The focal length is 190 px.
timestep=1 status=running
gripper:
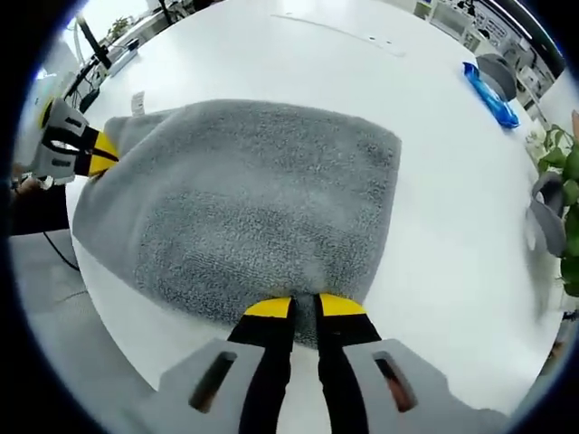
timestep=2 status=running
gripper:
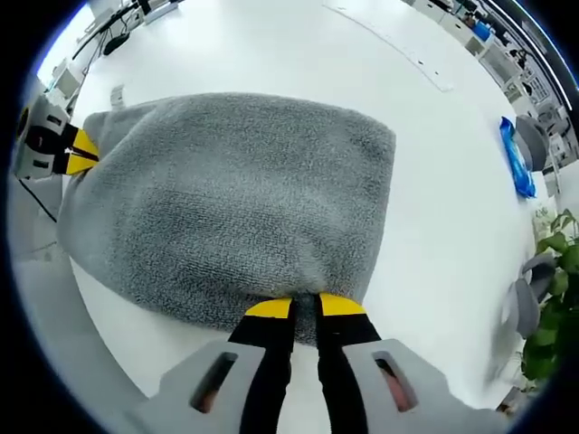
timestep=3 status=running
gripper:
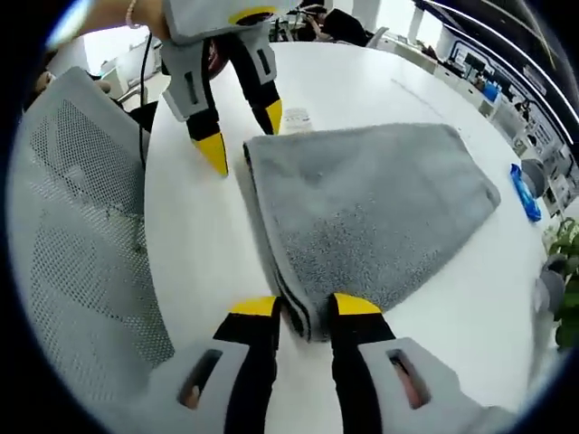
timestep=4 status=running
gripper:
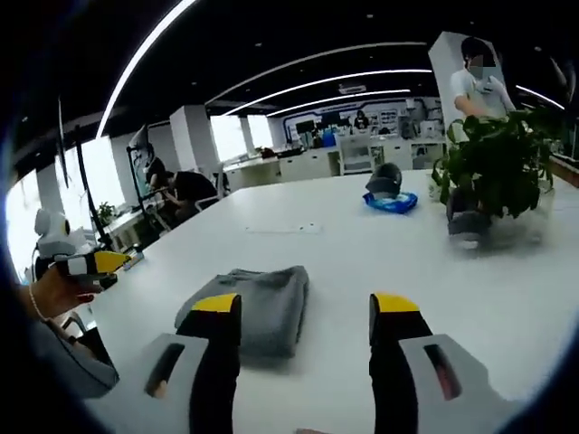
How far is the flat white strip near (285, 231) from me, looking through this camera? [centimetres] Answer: 56.4
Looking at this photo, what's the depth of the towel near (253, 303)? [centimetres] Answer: 25.7
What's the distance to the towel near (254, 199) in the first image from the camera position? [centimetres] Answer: 11.6
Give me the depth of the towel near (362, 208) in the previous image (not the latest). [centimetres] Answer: 15.4
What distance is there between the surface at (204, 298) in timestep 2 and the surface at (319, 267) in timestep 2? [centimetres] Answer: 7.7
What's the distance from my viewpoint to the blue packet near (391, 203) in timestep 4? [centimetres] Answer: 51.5
